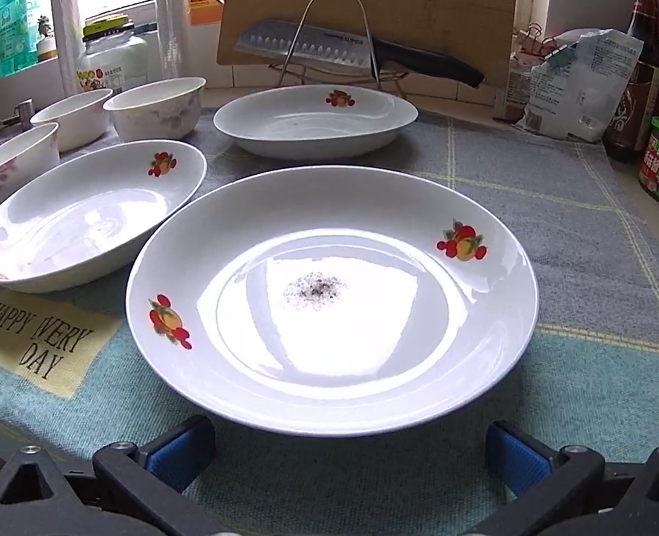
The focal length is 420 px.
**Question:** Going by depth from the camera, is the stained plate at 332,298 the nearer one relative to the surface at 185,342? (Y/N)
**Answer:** N.

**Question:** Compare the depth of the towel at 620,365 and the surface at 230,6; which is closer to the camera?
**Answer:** The towel at 620,365, it seems.

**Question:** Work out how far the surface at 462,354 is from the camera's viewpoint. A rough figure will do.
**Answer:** Maybe 16 centimetres.

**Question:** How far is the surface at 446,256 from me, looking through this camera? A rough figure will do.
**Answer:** 22 centimetres or so.

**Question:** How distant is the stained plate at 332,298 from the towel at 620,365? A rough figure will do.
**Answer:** Close to 15 centimetres.

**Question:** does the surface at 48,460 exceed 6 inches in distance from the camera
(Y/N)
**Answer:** N.

